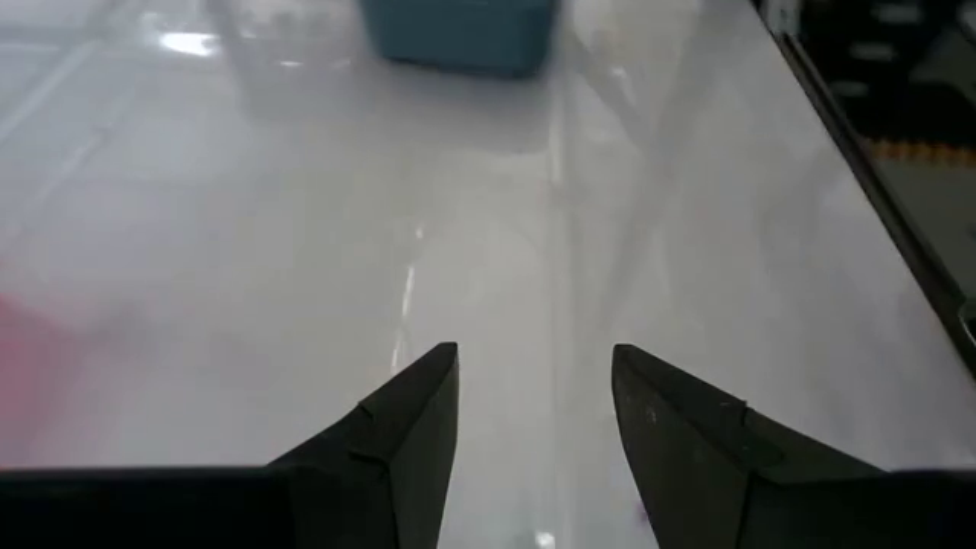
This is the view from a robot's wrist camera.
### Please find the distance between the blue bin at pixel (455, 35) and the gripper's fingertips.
That's about 29.4 cm.

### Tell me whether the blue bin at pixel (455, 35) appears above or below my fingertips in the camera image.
In the camera image, the blue bin at pixel (455, 35) is above the fingertips.

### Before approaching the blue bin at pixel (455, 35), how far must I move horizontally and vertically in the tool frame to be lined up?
It's 3.7 cm left and 9.7 cm up in the gripper's frame.

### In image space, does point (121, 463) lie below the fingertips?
Yes.

